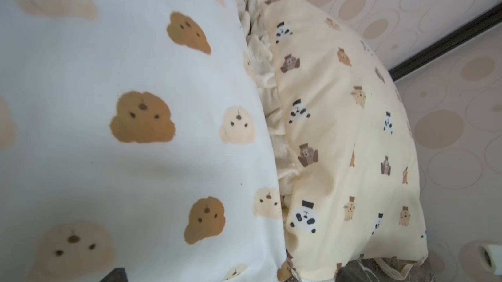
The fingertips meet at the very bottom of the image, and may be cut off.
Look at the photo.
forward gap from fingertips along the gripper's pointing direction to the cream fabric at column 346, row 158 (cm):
17
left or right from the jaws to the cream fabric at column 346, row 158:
right
